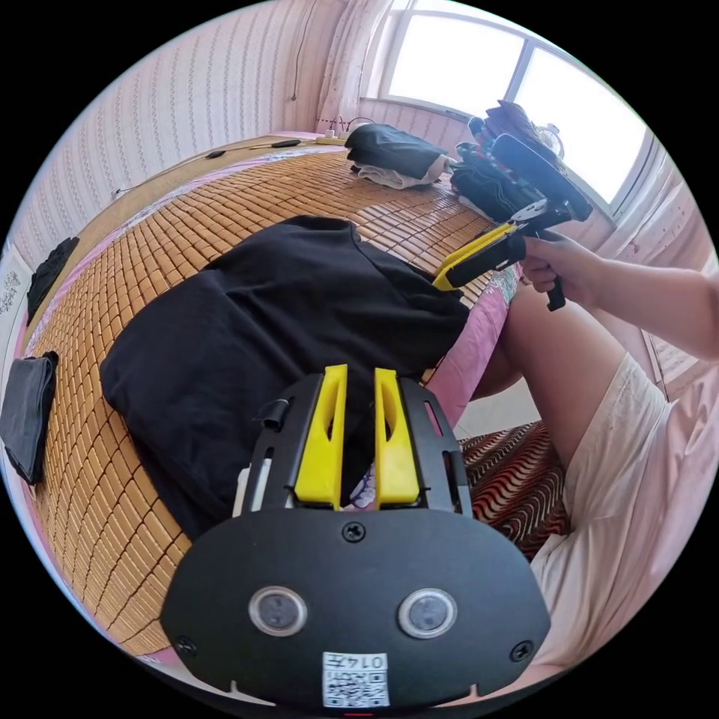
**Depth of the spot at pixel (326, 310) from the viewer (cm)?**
25.3 centimeters.

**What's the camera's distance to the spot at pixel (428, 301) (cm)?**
27.6 centimeters.

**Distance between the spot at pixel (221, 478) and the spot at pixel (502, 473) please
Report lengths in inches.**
18.5 inches.

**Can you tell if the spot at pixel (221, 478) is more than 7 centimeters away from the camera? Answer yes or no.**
Yes.

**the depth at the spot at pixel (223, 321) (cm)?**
22.1 centimeters.

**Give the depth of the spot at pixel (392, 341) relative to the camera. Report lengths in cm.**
25.6 centimeters.

